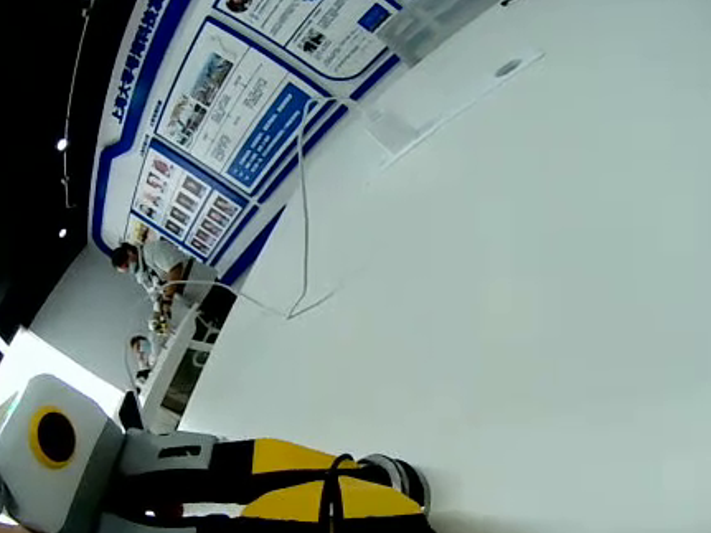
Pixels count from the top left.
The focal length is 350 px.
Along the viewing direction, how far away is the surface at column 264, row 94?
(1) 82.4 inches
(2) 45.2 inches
1

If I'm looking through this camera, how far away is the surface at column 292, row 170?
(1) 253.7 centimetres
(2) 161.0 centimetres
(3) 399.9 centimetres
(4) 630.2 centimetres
1

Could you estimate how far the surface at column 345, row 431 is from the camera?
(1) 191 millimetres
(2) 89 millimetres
1

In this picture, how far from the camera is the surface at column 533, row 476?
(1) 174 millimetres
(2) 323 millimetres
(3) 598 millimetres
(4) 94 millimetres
4

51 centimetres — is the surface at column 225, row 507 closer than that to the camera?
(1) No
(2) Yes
2

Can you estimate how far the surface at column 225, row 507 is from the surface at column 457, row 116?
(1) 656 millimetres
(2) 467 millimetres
2

